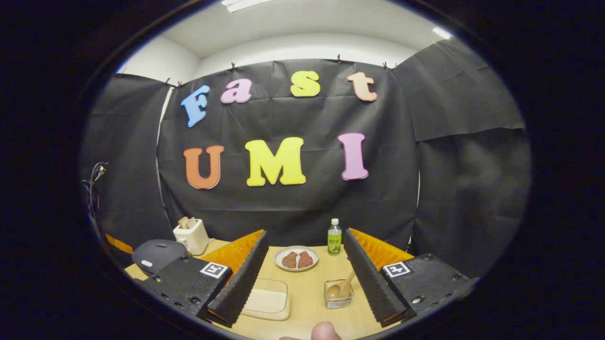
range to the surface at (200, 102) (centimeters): 80.0
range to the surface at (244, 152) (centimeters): 86.8
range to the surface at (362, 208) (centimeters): 85.4
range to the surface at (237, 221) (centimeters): 84.0
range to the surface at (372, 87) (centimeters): 88.8
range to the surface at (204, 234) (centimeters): 66.2
